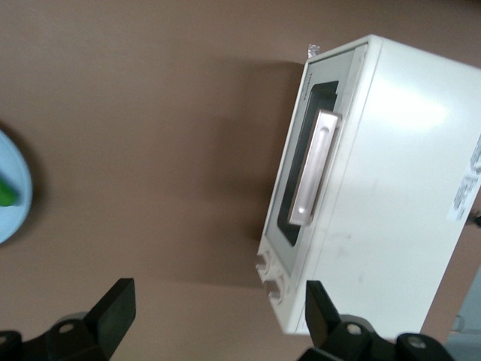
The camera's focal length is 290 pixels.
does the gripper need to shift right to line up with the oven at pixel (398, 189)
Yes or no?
Yes.

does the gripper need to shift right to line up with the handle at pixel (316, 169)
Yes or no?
Yes.

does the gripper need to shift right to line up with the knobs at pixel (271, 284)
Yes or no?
Yes.

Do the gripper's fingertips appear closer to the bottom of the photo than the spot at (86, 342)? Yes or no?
No.

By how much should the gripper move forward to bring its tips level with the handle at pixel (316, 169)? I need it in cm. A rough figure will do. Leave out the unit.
18

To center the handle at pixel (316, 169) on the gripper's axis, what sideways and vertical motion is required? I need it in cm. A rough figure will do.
right: 9 / up: 4

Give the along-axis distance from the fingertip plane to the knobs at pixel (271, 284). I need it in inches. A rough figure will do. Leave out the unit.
9

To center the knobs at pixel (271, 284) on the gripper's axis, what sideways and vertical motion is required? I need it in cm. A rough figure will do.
right: 5 / down: 13

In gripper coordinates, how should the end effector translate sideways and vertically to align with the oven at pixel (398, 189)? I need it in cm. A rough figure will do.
right: 19 / up: 2

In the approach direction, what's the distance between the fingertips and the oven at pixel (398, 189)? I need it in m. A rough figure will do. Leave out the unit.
0.18

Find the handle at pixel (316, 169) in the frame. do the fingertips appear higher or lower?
Lower.

